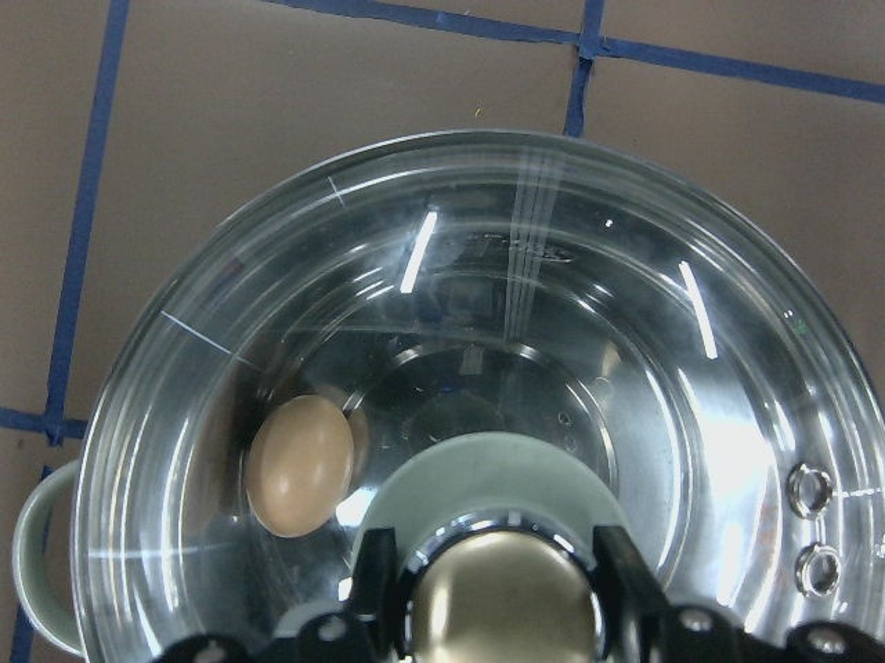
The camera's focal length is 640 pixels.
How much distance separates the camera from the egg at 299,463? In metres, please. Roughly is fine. About 0.26 metres from the camera.
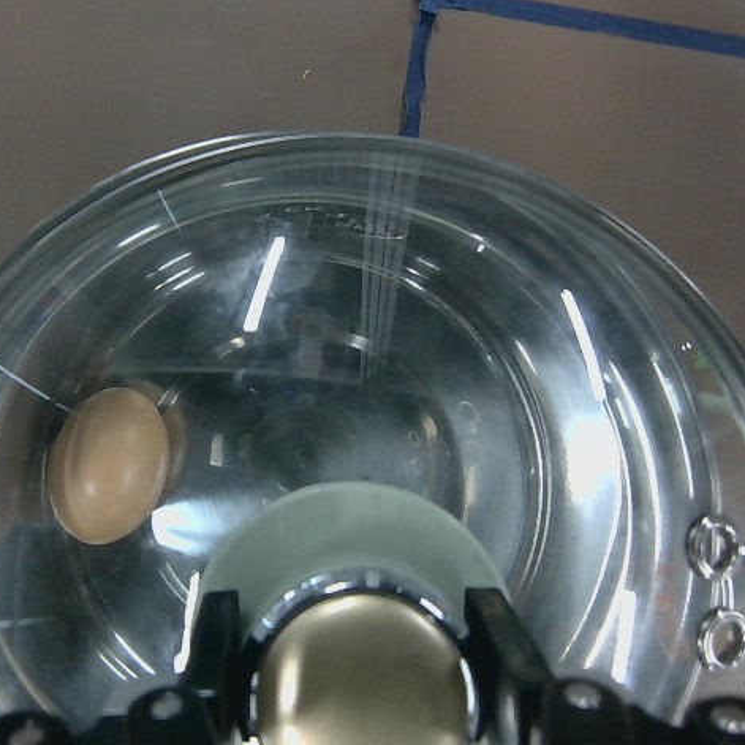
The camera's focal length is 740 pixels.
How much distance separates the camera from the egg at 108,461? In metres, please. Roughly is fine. About 0.27 metres from the camera.
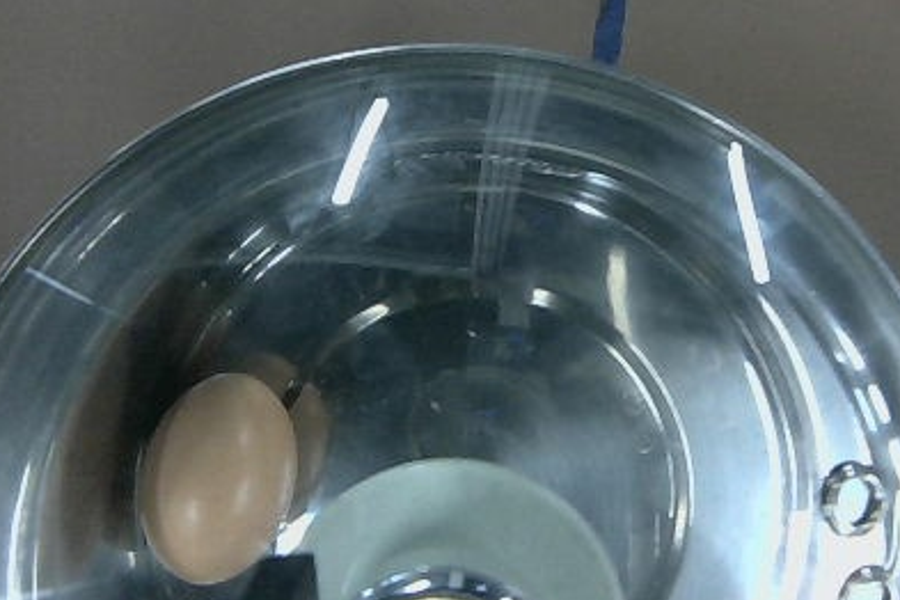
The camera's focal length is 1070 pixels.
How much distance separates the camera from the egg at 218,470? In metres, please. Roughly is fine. About 0.30 metres from the camera.
